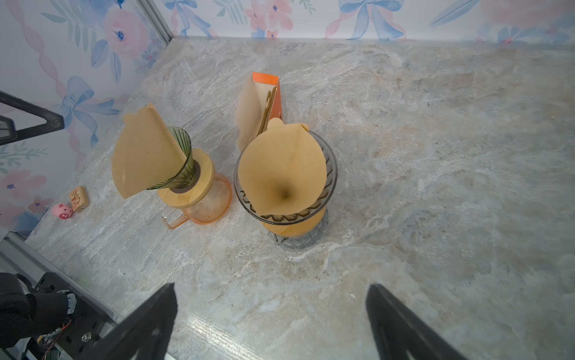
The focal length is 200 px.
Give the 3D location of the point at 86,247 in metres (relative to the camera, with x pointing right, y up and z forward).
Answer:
(-0.412, -0.140, 0.446)

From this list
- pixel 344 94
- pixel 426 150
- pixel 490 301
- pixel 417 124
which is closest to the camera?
pixel 490 301

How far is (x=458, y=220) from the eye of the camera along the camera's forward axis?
31.2 cm

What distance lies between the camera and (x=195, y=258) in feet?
1.247

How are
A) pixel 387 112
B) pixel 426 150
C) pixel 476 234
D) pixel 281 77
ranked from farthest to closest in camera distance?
pixel 281 77 > pixel 387 112 > pixel 426 150 > pixel 476 234

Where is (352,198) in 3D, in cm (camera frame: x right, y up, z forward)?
(14.4, -3.1, 36.1)

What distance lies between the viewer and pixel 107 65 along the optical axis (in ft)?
2.061

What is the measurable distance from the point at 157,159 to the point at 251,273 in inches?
8.89

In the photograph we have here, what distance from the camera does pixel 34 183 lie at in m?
0.536

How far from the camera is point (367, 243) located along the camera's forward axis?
0.326 meters

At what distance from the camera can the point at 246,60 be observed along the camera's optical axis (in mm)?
585

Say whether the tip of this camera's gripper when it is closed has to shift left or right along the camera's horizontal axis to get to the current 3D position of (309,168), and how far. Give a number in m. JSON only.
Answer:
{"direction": "right", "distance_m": 0.043}

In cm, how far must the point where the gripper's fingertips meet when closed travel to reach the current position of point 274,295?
26.3

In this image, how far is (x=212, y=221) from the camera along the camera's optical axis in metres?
0.389

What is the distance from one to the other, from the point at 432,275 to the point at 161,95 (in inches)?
29.28

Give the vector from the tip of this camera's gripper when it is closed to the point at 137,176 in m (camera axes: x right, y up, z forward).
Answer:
(-0.164, 0.054, 0.153)

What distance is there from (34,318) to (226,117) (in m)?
0.491

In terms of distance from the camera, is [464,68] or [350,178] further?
[464,68]

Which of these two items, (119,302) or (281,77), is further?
(281,77)

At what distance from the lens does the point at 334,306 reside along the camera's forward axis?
0.991ft

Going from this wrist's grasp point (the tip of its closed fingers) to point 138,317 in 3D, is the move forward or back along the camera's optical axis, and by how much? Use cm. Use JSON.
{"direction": "back", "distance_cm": 2.7}

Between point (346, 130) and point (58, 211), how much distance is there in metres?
0.676

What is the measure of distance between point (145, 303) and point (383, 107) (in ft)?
1.585

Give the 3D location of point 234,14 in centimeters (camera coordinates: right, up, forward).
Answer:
(-11.6, 46.9, 61.1)

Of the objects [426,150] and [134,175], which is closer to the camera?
[134,175]

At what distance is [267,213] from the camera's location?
19.7 cm

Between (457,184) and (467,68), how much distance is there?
0.831ft
